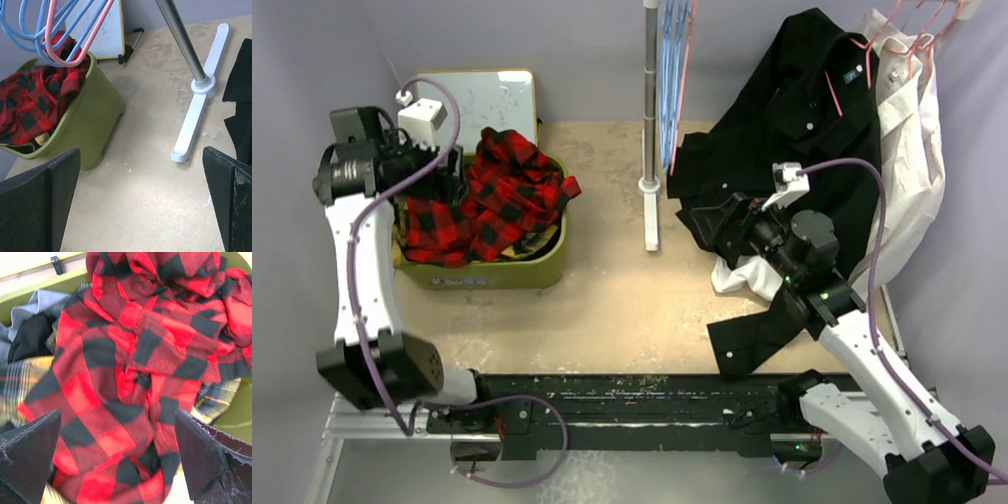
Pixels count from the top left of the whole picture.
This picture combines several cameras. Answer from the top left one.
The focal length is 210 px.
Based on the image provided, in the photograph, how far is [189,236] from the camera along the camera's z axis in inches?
13.48

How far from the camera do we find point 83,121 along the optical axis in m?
0.45

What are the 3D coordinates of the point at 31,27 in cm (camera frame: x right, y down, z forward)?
(-34.3, -36.1, 77.9)

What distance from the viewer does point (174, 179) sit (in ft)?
1.33

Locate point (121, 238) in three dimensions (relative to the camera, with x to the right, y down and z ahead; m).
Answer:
(-0.010, 0.226, 0.409)

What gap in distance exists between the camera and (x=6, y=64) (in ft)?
2.41

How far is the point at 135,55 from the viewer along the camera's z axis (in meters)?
0.68

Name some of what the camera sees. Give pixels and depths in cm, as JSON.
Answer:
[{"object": "bin", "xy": [92, 121], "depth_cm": 47.0}]

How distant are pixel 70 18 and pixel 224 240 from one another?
0.85 meters

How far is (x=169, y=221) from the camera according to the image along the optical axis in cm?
37.3

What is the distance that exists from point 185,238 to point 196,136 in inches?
7.63

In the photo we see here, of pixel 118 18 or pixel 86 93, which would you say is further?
pixel 118 18

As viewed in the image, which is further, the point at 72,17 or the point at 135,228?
the point at 72,17

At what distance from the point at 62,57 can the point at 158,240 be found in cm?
42.9

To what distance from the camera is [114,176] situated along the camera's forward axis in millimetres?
490

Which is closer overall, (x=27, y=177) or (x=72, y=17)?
(x=27, y=177)

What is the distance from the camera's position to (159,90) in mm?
543

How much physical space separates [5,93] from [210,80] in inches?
20.04
